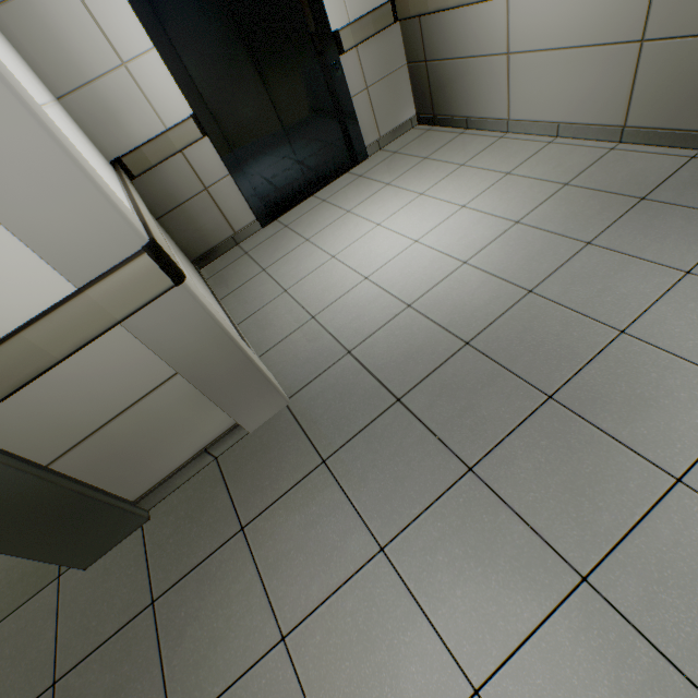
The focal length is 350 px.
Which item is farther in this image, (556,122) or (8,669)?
(556,122)

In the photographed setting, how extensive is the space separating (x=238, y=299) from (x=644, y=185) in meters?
3.05

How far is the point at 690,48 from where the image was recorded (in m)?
2.04

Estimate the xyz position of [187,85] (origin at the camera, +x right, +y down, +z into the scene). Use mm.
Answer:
(-1338, -2176, 2883)

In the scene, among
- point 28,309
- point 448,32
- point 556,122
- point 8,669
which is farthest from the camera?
point 448,32

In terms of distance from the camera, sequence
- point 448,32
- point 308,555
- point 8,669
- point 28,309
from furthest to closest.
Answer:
point 448,32, point 8,669, point 308,555, point 28,309

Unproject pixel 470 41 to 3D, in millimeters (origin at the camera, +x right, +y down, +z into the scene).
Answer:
(1066, -2691, 3059)

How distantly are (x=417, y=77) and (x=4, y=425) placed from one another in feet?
14.9

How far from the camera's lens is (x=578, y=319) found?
5.90ft

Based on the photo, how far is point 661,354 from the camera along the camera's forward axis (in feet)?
5.08

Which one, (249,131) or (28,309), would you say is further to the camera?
(249,131)

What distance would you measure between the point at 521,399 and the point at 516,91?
2.88 meters

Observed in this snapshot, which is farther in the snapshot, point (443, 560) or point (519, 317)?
point (519, 317)

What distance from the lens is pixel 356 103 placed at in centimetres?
370

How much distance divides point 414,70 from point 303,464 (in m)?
4.17

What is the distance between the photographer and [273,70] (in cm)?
326

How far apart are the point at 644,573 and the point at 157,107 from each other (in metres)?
4.11

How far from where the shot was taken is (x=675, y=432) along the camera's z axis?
1.35 meters

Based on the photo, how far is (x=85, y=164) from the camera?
3.87 feet

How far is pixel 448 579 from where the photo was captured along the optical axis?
130 centimetres

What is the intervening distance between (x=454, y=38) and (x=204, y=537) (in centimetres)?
435

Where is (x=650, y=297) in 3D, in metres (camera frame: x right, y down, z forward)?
(1.50, -0.26, 1.74)

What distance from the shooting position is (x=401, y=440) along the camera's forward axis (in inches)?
67.3
